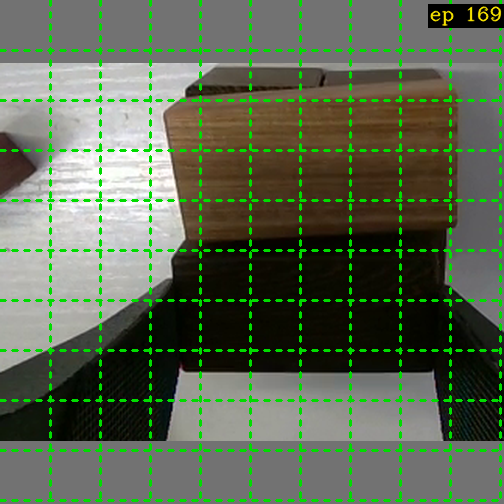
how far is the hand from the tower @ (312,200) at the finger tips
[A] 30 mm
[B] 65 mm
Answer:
[A] 30 mm
